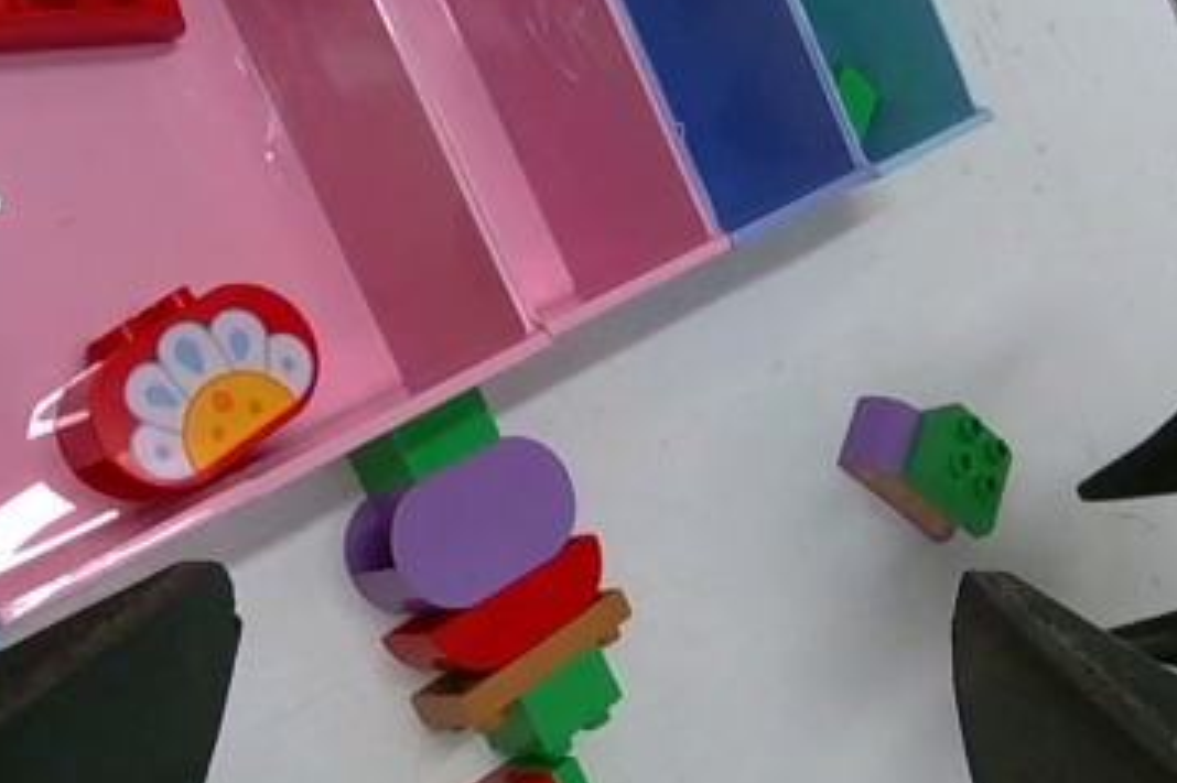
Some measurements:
<question>i wonder if the smaller green brick at column 957, row 470 is wider than 0.1 m
Answer yes or no.</question>
<answer>no</answer>
<question>Please tell me the depth of the smaller green brick at column 957, row 470 as seen from the camera. (in m) Just the number.</question>
<answer>0.489</answer>
